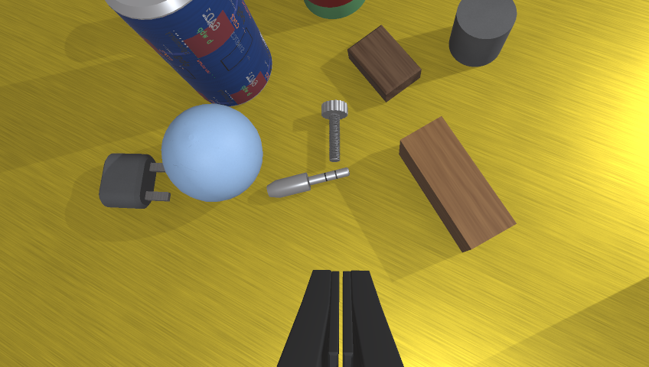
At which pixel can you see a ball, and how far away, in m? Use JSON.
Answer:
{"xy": [212, 152], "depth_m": 0.252}

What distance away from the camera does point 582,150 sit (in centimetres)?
28.2

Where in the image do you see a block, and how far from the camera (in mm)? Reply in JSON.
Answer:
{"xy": [454, 185], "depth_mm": 257}

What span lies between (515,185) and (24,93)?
406 mm

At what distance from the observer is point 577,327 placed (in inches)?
10.19

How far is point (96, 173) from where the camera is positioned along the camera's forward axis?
0.333m

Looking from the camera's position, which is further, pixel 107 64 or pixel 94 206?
pixel 107 64

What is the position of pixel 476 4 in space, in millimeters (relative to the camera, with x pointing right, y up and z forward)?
(101, 119, 277)

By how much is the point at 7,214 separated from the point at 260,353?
0.780 ft

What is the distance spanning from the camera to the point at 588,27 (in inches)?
11.81

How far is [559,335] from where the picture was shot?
0.259m

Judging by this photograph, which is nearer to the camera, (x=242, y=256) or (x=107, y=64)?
(x=242, y=256)

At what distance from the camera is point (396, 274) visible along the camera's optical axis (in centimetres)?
28.2

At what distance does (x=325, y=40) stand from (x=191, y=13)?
13.2cm

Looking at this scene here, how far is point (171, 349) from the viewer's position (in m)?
0.293

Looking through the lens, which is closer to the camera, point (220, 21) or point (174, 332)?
point (220, 21)

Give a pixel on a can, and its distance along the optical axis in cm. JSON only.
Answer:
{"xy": [204, 44], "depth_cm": 24.5}

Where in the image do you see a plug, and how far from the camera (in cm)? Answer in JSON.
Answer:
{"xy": [301, 183], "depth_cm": 29.2}

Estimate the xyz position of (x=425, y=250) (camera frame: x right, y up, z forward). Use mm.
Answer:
(68, -45, 282)

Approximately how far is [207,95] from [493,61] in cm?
21.3

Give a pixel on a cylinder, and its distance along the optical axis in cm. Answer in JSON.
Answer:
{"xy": [481, 30], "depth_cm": 27.2}

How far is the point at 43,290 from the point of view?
1.040 feet

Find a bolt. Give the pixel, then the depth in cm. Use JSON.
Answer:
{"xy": [334, 116], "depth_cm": 30.0}
